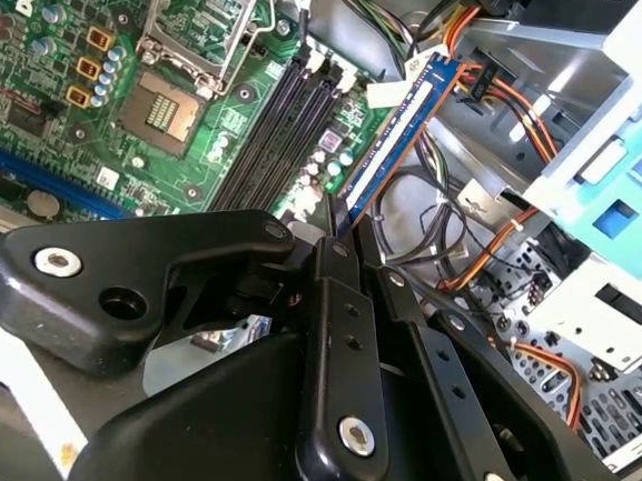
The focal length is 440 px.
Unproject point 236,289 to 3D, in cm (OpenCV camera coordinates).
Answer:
(-2.0, 1.2, 10.7)

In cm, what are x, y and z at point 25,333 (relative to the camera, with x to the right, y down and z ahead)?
(-4.5, 1.4, 6.6)

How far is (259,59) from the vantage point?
0.254m

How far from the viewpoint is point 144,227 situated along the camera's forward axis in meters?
0.089

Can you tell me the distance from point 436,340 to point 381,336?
0.049 ft

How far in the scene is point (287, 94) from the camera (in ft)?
0.848

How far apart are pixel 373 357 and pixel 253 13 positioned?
0.667 ft

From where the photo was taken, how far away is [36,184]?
0.279m

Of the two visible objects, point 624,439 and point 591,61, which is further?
point 624,439

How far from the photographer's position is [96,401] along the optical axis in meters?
0.064

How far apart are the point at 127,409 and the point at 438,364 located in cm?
5.8

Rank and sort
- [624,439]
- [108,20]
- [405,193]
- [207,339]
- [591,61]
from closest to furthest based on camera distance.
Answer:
[591,61] → [624,439] → [108,20] → [405,193] → [207,339]

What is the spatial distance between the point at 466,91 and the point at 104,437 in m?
0.244

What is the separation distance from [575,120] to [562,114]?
0.015 metres

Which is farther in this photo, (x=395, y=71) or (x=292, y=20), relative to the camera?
(x=395, y=71)

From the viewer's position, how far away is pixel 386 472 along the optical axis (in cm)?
6.1

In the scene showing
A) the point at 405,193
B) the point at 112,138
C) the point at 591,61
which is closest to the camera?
the point at 591,61

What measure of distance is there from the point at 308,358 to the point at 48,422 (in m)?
0.041

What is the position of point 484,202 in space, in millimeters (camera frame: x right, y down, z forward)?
(95, -22, 254)

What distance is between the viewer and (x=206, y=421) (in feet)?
0.202

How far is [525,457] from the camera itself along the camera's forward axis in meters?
0.084

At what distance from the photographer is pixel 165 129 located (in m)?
0.271
